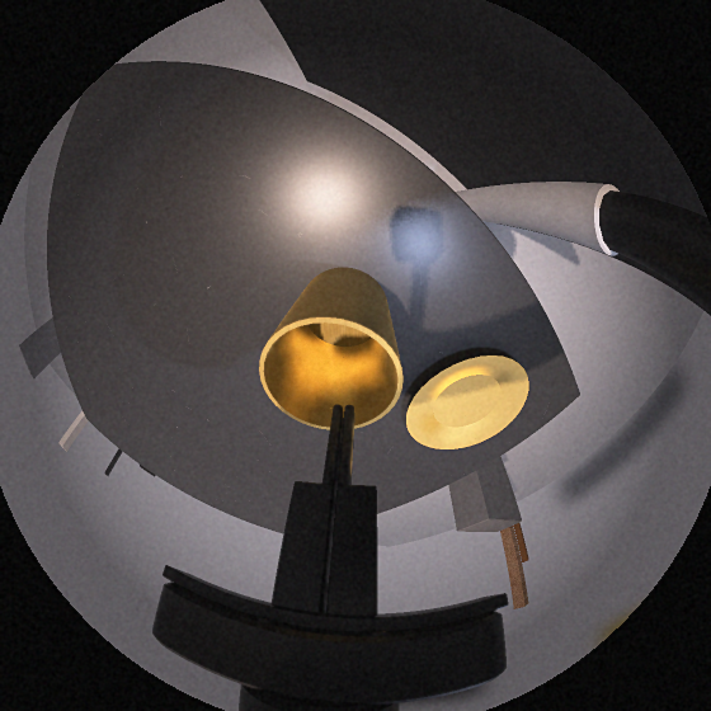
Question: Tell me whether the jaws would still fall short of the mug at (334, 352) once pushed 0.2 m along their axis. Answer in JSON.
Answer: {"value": false}

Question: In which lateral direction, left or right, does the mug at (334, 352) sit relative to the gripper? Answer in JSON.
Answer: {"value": "left"}

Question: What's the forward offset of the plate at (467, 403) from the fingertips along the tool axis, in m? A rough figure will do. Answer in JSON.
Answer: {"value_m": 0.12}

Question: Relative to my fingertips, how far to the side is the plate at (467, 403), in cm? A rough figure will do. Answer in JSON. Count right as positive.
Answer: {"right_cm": 16}

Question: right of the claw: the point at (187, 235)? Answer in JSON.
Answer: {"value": false}

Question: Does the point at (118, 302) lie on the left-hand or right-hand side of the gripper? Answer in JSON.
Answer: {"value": "left"}

